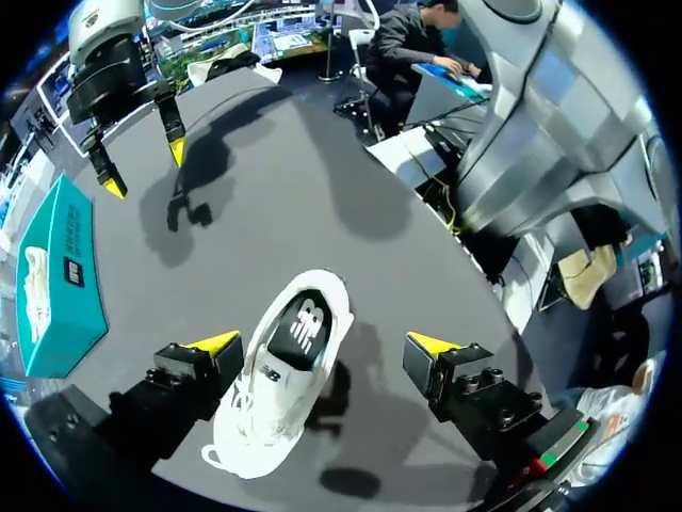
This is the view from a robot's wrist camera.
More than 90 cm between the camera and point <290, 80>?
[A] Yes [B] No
A
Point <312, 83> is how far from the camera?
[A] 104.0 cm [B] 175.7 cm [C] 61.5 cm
B
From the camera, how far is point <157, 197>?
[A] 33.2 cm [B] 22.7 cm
A
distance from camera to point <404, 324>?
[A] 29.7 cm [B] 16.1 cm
A
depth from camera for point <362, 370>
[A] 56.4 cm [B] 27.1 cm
B
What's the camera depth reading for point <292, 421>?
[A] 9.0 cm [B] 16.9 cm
B
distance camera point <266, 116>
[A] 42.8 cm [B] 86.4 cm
A
